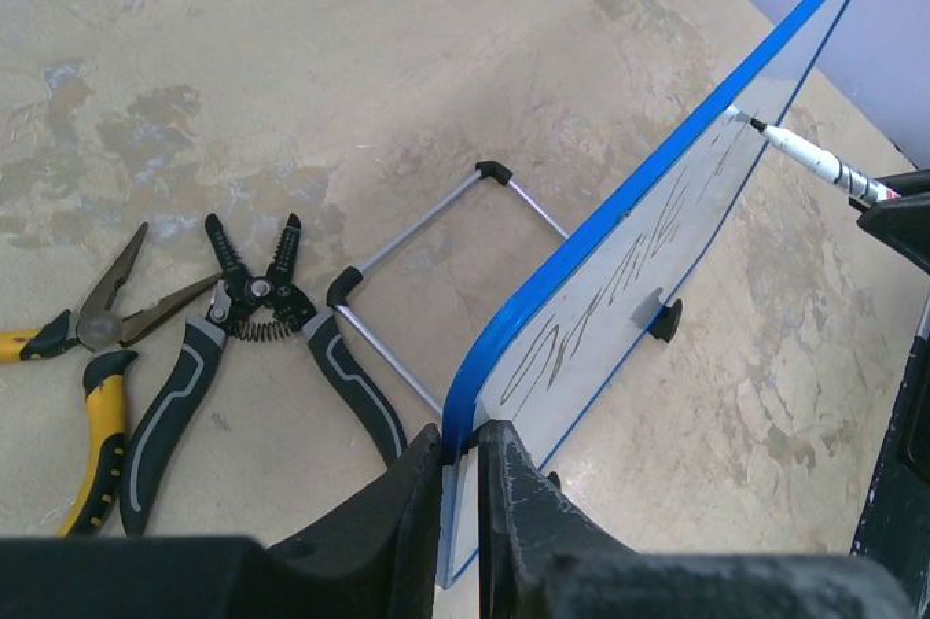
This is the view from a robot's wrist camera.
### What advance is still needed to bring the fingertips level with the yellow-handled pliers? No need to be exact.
The yellow-handled pliers is 10 cm ahead.

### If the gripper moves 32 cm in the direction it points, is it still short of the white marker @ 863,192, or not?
Nope.

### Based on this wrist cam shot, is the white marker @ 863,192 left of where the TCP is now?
Nope.

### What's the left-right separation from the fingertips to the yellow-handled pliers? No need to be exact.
Around 18 cm to the left.

